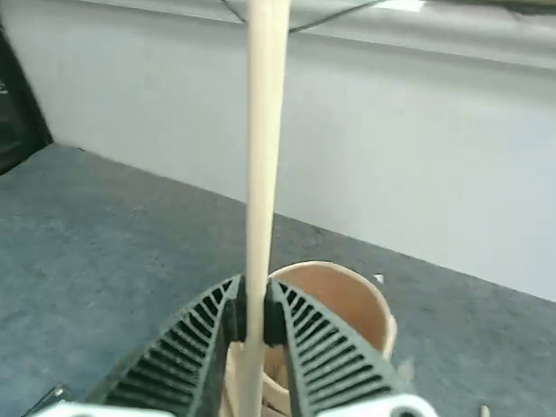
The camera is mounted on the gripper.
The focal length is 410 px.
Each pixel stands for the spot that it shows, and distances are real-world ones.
| Distance (the spot at (78, 170), the spot at (448, 342)) | 64.6cm |
| shallower of the spot at (420, 375) and the spot at (34, 56) | The spot at (420, 375) |
| the spot at (381, 408) z-depth | 7.2cm |
| farther from lens, the spot at (78, 170) or the spot at (448, 342) | The spot at (78, 170) |
| the spot at (205, 90) distance from viewpoint | 48.6cm |
| depth to the spot at (505, 328) | 40.7cm |
